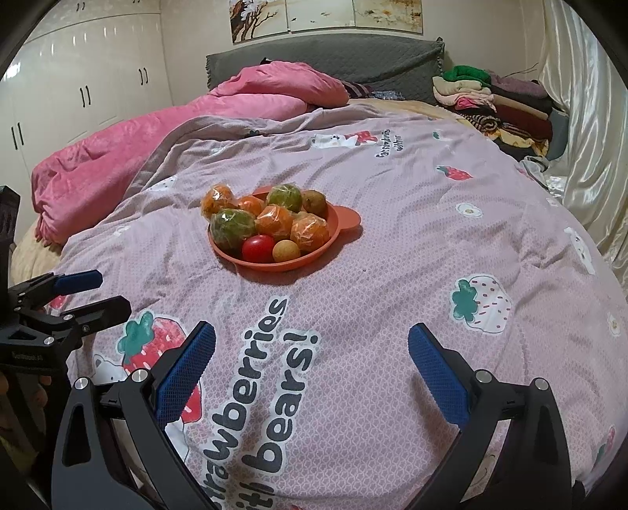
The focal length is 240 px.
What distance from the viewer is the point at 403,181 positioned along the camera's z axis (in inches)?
12.59

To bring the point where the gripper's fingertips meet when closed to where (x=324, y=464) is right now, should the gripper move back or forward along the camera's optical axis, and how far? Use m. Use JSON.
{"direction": "back", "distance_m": 0.030}

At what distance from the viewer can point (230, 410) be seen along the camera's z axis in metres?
0.130

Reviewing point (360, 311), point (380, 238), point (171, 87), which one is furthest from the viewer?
point (171, 87)

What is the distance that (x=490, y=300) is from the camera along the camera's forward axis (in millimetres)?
161

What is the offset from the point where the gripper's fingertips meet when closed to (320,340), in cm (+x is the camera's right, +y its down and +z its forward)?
(0.5, 2.2, 3.5)

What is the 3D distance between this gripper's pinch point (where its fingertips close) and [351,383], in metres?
0.051

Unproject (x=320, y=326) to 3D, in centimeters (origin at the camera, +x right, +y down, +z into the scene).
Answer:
(0.7, 5.0, 17.1)

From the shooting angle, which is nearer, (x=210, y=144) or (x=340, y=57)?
(x=210, y=144)

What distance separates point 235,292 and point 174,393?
0.468 ft

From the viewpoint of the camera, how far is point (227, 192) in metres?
0.244

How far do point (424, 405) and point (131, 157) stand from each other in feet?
1.943

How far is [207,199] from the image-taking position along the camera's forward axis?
24.0 cm

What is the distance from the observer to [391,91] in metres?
1.491

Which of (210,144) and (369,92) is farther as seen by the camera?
(369,92)

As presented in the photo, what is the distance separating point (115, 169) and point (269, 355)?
48.5 cm

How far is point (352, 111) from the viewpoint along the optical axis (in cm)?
64.7

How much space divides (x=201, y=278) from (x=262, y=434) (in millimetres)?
155

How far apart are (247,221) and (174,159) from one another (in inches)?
12.84

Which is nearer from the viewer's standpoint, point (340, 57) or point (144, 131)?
point (144, 131)

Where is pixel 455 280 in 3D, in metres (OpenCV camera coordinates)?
(0.121, 0.018, 0.175)

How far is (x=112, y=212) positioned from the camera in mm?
361

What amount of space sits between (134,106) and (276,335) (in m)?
2.854

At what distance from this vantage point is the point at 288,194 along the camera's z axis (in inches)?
10.18

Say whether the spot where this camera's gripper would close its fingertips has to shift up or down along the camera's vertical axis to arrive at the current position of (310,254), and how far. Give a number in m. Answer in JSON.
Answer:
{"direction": "up", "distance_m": 0.040}

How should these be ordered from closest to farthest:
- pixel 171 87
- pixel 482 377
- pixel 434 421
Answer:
pixel 482 377 → pixel 434 421 → pixel 171 87

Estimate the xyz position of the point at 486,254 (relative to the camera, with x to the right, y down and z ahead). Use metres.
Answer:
(0.179, -0.005, 0.199)
